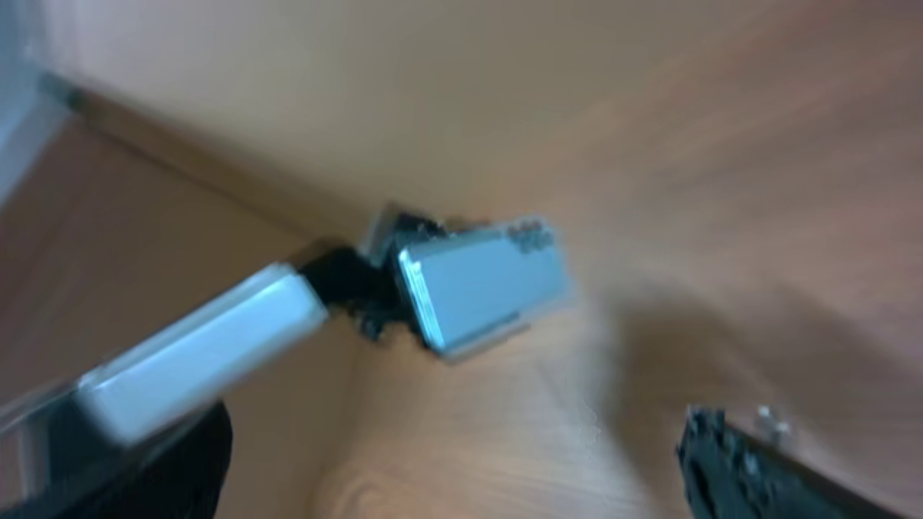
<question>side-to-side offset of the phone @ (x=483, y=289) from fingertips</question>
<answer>right by 1.8 cm</answer>
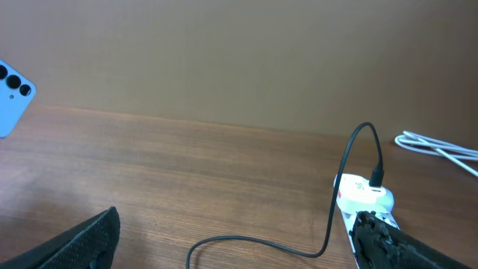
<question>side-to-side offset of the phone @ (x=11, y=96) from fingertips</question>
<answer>left by 24.1 cm</answer>
